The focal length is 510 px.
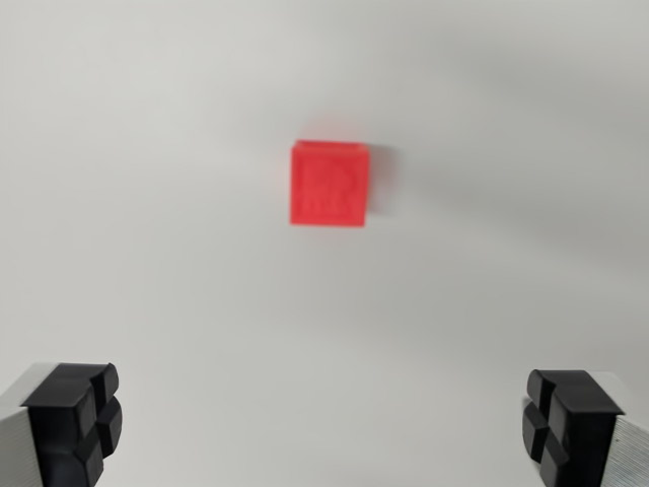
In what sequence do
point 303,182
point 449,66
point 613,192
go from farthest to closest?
1. point 613,192
2. point 449,66
3. point 303,182

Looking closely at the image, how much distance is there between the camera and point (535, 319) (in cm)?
43.9

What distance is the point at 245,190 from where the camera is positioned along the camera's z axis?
0.411 m

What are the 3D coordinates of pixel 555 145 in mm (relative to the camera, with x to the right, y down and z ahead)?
(172, -77, 399)

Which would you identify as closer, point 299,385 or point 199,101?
point 199,101

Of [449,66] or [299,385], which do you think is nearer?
[449,66]

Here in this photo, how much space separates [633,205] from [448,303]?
6.47 inches

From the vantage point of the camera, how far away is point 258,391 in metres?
0.461

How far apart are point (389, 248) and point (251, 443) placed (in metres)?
0.225

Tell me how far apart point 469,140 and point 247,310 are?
0.229 m

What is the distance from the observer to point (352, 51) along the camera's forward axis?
38.2cm

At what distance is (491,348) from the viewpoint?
447mm

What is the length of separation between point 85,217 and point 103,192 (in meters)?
0.027

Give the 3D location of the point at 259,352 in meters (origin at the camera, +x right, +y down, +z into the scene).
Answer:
(-0.064, 0.094, 0.450)

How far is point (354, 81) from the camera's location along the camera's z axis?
38.8 cm

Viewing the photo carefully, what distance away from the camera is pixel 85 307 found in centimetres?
44.0

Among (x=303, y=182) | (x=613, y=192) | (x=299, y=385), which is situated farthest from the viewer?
(x=299, y=385)

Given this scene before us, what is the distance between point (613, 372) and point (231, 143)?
379mm

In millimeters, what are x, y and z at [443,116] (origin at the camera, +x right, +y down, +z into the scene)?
(85, -99, 394)

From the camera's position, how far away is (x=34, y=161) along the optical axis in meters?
0.405

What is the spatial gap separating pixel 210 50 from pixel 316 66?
0.261 feet

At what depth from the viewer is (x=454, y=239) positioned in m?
0.421

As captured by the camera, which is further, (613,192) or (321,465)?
(321,465)
